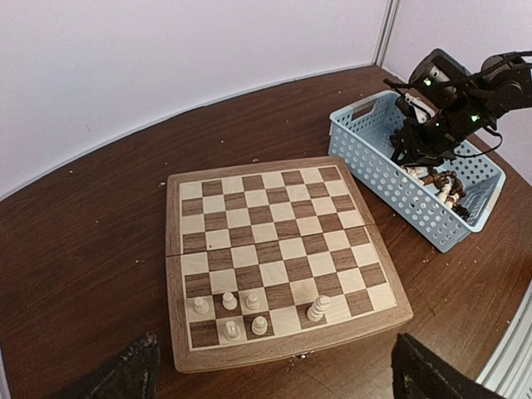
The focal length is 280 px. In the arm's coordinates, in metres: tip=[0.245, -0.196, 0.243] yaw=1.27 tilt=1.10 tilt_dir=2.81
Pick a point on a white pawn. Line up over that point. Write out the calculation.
White pawn: at (322, 303)
Spot straight below the gripper: (265, 383)
Offset right in the picture ≈ 0.062 m
Offset up in the picture ≈ 0.086 m
Picture right, in the arm's axes = (cos(yaw), sin(yaw)) = (cos(1.27), sin(1.27)) = (0.296, 0.955)
Picture up, in the arm's axes = (-sin(yaw), cos(yaw)) = (-0.955, 0.296)
Move = offset right × picture right + offset up × picture up = 0.062 × (0.296, 0.955) + 0.086 × (-0.955, 0.296) = (-0.064, 0.085) m
Target = tip + move = (0.245, -0.196) + (-0.064, 0.085) = (0.181, -0.111) m
Length of the move = √((-0.064)² + 0.085²) = 0.106 m
Lined up to begin with (within 0.02 m)? 0.106 ≥ 0.02, so no
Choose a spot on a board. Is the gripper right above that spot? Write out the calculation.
Board: at (283, 232)
Spot straight below the gripper: (265, 383)
Offset right in the picture ≈ 0.021 m
Offset up in the picture ≈ 0.188 m
Picture right, in the arm's axes = (cos(yaw), sin(yaw)) = (cos(1.27), sin(1.27)) = (0.296, 0.955)
Picture up, in the arm's axes = (-sin(yaw), cos(yaw)) = (-0.955, 0.296)
Move = offset right × picture right + offset up × picture up = 0.021 × (0.296, 0.955) + 0.188 × (-0.955, 0.296) = (-0.173, 0.076) m
Target = tip + move = (0.245, -0.196) + (-0.173, 0.076) = (0.072, -0.120) m
Length of the move = √((-0.173)² + 0.076²) = 0.189 m
Lined up (within 0.02 m)? 0.189 ≥ 0.02, so no
